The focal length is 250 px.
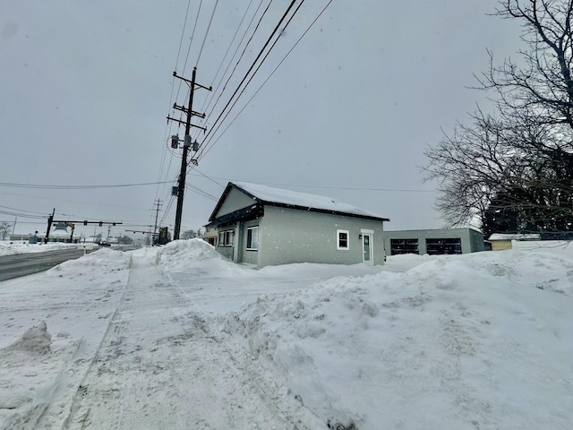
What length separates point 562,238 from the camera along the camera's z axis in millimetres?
6230

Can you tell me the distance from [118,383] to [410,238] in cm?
3961

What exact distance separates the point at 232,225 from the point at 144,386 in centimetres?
1539

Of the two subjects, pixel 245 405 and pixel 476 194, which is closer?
pixel 245 405

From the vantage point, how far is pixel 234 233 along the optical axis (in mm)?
17469

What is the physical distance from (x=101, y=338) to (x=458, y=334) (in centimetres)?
508

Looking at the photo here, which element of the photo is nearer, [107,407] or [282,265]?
[107,407]

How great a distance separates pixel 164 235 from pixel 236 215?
719 inches

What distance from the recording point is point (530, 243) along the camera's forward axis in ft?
64.3

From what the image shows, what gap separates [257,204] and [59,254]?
2333cm

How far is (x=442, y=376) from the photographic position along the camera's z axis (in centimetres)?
227

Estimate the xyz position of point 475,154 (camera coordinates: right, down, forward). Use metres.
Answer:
(4.21, -1.34, 5.48)

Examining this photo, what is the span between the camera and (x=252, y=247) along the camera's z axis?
14.6 meters

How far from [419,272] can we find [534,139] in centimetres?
344

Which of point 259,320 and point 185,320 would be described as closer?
point 259,320

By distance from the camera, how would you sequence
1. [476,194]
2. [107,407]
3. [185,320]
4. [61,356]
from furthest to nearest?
[476,194], [185,320], [61,356], [107,407]

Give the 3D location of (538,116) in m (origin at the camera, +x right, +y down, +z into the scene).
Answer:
(4.97, -1.95, 4.87)

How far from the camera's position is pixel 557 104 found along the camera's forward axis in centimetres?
450

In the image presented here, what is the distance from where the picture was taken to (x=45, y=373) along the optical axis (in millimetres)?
2742

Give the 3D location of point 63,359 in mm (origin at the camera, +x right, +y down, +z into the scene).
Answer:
(-2831, 1833, 3125)

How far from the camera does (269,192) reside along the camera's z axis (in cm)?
1667

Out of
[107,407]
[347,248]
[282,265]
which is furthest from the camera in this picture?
[347,248]

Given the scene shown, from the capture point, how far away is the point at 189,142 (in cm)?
1686
